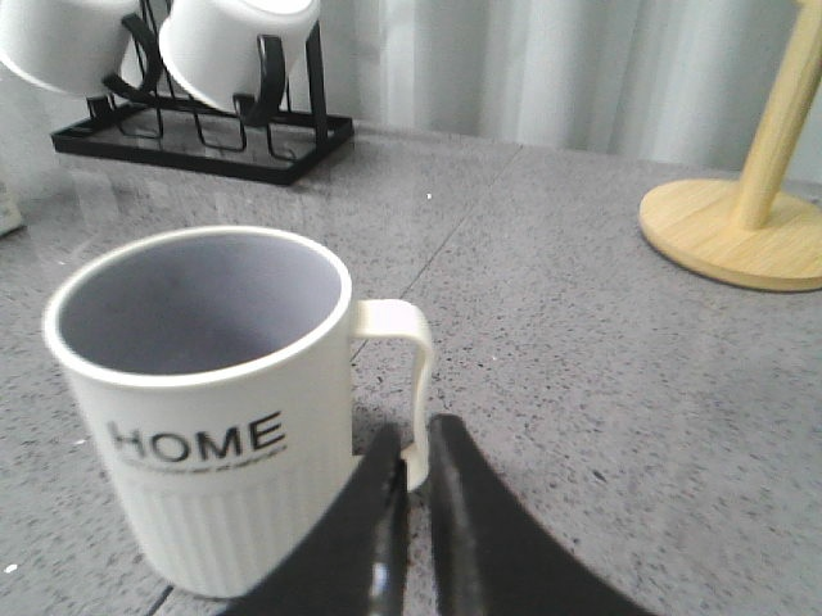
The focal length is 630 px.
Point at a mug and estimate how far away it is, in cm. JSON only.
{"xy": [201, 340], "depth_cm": 21.6}
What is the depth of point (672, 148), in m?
0.545
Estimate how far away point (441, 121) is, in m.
0.608
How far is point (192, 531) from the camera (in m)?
0.180
